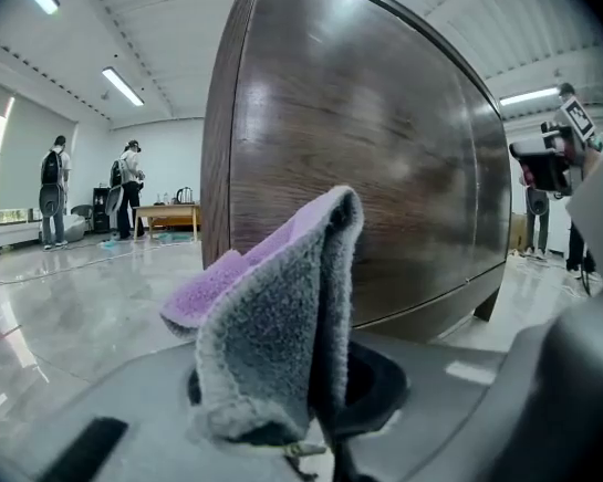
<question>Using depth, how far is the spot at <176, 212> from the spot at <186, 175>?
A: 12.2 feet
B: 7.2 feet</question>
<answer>B</answer>
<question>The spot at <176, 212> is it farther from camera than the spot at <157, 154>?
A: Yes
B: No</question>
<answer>B</answer>
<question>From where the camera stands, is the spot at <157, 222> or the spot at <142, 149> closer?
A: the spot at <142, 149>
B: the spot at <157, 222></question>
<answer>B</answer>
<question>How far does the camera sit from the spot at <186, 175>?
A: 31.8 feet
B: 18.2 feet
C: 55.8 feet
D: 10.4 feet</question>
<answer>D</answer>
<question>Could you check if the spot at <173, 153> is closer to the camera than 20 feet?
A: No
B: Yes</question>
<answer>B</answer>
